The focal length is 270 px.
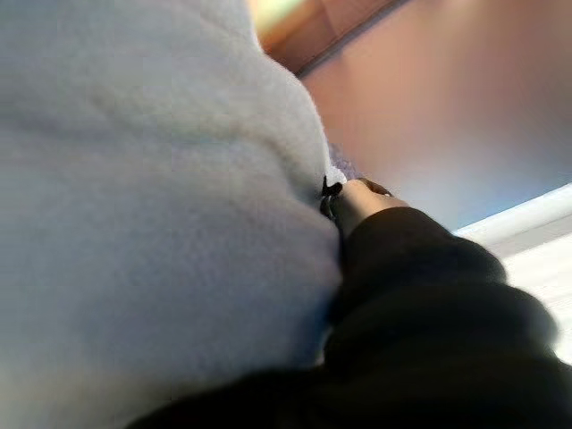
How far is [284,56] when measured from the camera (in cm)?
96.4
